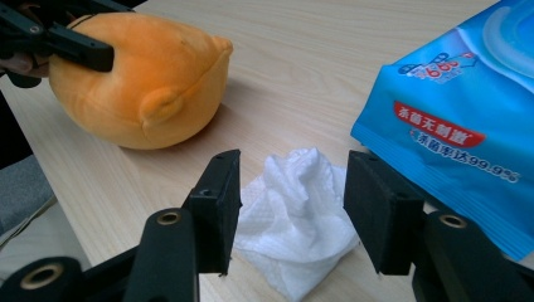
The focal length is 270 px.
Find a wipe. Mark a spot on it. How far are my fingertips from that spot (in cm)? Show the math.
Where the fingertips would meet: at (288, 172), depth ≈ 11.2 cm
Wipe: at (296, 214), depth ≈ 14.9 cm
Ahead = object depth - fingertip depth = 14.9 - 11.2 = 3.7 cm
Right of the fingertips ≈ 0.8 cm
Down from the fingertips ≈ 2.6 cm
Distance = √(ahead² + right² + down²) = √(3.7² + 0.8² + 2.6²) = 4.6 cm
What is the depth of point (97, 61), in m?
0.18
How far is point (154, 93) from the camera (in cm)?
18.9
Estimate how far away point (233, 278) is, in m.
0.16
